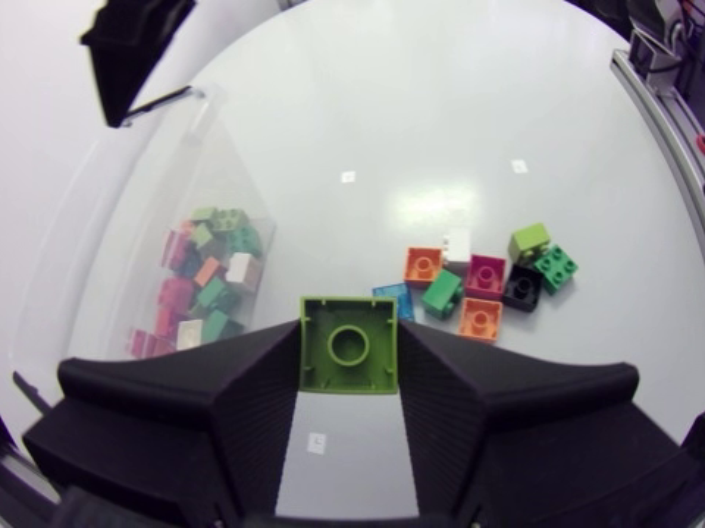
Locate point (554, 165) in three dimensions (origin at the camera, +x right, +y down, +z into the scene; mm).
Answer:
(226, -106, 310)

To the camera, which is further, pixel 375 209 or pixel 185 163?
pixel 375 209

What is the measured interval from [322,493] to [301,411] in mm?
79

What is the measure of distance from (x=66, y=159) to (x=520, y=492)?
66.9 cm

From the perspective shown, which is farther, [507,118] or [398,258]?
[507,118]

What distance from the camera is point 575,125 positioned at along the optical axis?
0.32 m

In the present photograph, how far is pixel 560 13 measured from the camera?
43.7cm

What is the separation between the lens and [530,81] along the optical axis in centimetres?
37.1

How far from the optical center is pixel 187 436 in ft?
0.13

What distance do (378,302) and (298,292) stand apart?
0.749ft

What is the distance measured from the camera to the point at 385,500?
8.81 inches

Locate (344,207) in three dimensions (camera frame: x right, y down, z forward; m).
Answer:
(-0.009, -0.061, 0.357)

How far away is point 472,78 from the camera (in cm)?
39.9

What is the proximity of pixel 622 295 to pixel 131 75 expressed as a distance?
1.340ft

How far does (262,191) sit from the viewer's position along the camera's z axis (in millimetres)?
401

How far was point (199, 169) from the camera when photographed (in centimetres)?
22.6

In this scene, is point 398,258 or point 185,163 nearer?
point 185,163

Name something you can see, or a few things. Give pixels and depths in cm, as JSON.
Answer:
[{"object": "lime green duplo brick", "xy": [348, 346], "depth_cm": 10.9}]
